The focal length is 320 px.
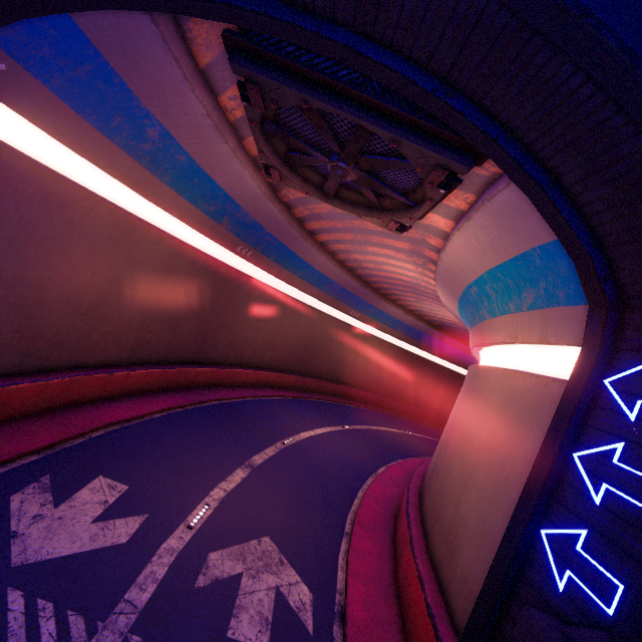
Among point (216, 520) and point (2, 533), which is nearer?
point (2, 533)

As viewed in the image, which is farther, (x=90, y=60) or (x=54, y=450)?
(x=54, y=450)

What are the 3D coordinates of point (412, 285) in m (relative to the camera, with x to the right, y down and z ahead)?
(6.96, -2.70, 24.34)

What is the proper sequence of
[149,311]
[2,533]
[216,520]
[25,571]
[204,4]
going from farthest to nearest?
[149,311]
[216,520]
[2,533]
[25,571]
[204,4]

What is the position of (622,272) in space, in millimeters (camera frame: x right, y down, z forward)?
(5191, -838, 5527)

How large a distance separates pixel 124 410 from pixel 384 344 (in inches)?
1140

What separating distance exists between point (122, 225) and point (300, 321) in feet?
57.6

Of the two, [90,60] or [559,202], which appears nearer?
[559,202]

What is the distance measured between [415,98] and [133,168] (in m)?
9.37

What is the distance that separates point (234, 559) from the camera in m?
8.66

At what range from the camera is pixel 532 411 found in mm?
8016

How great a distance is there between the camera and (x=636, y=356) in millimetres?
5305

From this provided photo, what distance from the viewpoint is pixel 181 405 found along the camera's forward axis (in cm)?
1633

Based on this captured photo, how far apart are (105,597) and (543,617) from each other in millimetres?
7853

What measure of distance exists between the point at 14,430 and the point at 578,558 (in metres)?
14.1

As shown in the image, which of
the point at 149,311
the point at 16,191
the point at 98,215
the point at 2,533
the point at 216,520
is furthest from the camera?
the point at 149,311

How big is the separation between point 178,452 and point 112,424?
2731mm

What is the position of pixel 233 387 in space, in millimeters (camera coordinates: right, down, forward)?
(-6182, 4699, 22609)

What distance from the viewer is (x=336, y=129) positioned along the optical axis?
8.24m

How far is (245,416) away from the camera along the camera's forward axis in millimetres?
18719

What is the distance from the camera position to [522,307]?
30.1ft

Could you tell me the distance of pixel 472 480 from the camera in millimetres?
9359

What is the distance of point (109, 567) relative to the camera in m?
7.09
